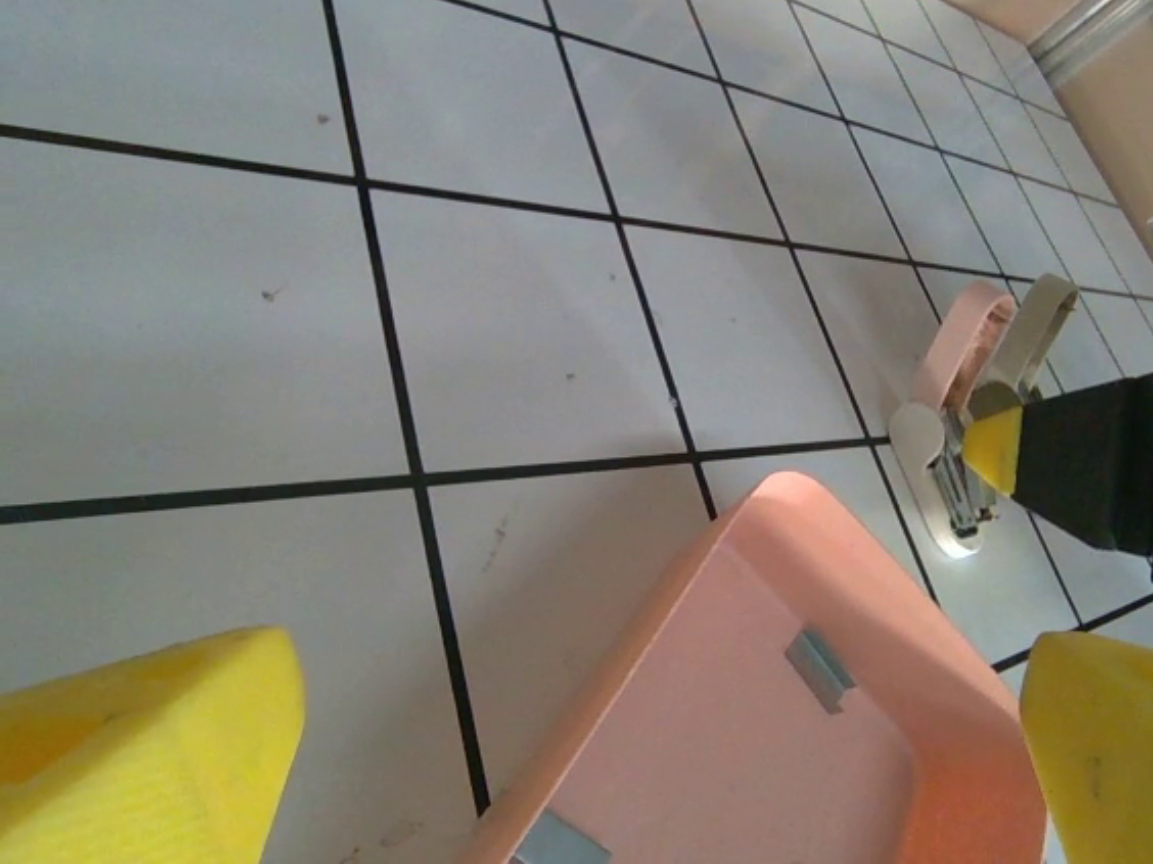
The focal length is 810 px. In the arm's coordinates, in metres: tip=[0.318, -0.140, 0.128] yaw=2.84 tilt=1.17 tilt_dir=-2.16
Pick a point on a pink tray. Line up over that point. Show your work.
Pink tray: pixel (698, 752)
Going straight down, the gripper lands at: (348, 800)
Offset right in the image ≈ 0.093 m
Offset up in the image ≈ 0.020 m
Image right, in the arm's axes = (cos(yaw), sin(yaw)) = (cos(2.84), sin(2.84)) = (-0.955, 0.297)
Image up, in the arm's axes = (-sin(yaw), cos(yaw)) = (-0.297, -0.955)
Move = offset right × image right + offset up × image up = 0.093 × (-0.955, 0.297) + 0.020 × (-0.297, -0.955) = (-0.095, 0.009) m
New position = tip + move = (0.318, -0.140) + (-0.095, 0.009) = (0.223, -0.131) m
Length of the move = √((-0.095)² + 0.009²) = 0.095 m
Lined up to begin with (within 0.02 m)? 0.095 ≥ 0.02, so no
